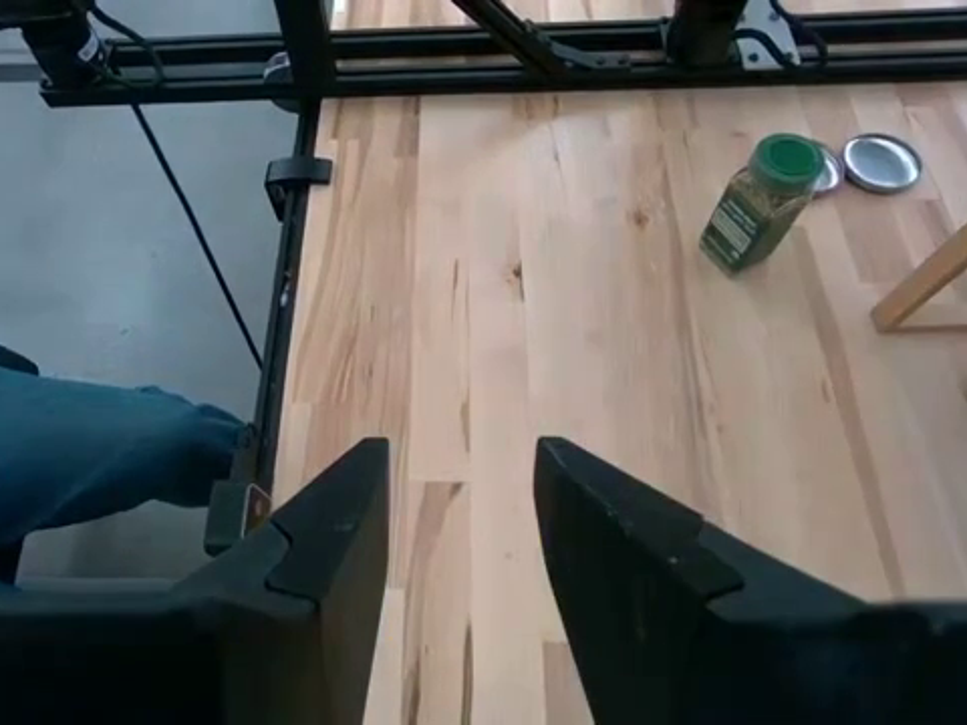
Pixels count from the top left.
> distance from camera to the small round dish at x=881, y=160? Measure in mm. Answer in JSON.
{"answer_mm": 552}
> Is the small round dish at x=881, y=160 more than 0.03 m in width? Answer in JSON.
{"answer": true}
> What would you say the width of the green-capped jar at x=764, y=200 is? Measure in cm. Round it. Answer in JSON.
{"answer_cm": 5}
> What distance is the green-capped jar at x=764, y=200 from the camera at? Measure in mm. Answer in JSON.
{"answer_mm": 446}
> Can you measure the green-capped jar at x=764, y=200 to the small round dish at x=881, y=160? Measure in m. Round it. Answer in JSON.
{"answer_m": 0.20}
